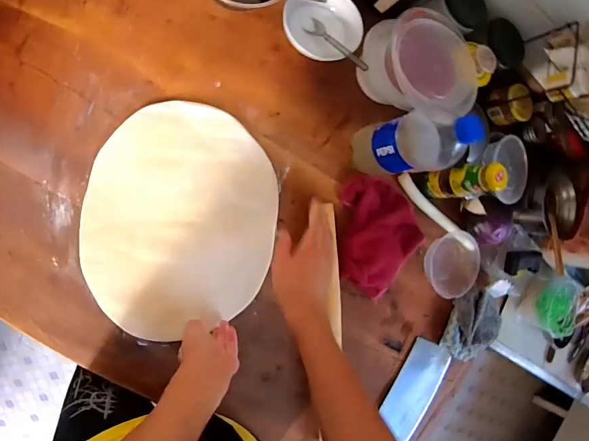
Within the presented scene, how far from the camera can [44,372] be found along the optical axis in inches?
43.49

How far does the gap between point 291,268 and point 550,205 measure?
554 mm

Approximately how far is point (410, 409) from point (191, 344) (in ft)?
1.579

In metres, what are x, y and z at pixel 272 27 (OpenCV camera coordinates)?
(-0.026, -0.300, 0.596)

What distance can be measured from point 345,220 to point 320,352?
241 millimetres

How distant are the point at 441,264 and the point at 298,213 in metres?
0.303

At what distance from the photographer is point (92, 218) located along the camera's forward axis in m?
0.528

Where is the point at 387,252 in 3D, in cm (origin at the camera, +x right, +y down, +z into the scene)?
(15.1, 5.2, 66.0)

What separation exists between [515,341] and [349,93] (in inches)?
25.49

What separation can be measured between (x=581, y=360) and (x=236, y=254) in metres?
0.985

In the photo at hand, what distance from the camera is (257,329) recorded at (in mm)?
616

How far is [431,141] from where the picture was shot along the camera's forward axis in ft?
1.707

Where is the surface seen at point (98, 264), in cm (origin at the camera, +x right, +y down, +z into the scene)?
(-27.4, 6.4, 53.4)

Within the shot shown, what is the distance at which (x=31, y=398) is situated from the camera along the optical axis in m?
1.083

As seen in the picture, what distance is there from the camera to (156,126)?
54.6cm

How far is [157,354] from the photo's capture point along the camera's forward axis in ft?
1.867

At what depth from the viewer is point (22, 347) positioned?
1076mm

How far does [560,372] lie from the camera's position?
2.795 feet
